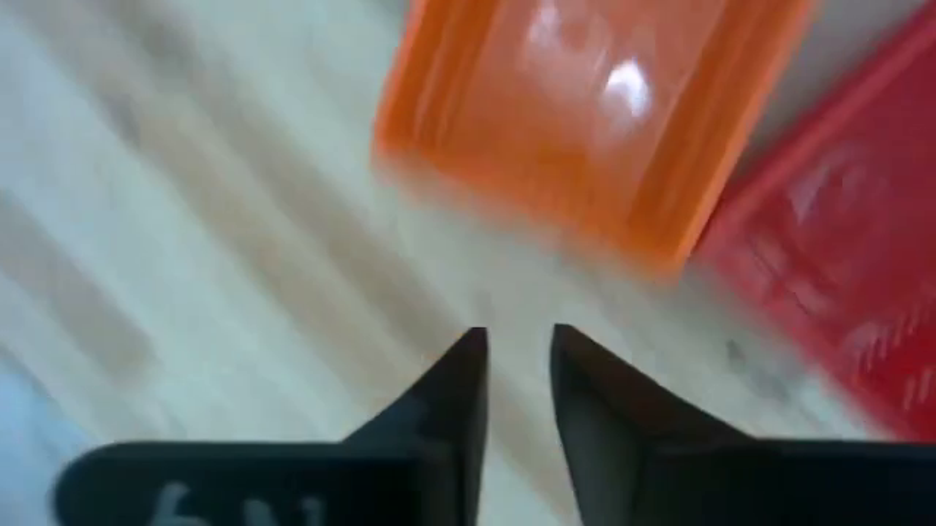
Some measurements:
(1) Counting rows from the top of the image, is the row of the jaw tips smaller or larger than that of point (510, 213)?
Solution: larger
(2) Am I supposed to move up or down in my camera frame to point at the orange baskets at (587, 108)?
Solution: up
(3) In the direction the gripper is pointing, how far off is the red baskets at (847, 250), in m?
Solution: 0.139
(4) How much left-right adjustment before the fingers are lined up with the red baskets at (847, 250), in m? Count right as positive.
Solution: 0.183
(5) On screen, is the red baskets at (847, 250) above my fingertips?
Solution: yes
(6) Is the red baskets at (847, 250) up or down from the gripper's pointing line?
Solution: down
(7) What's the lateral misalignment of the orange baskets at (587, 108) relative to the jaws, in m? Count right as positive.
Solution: 0.047
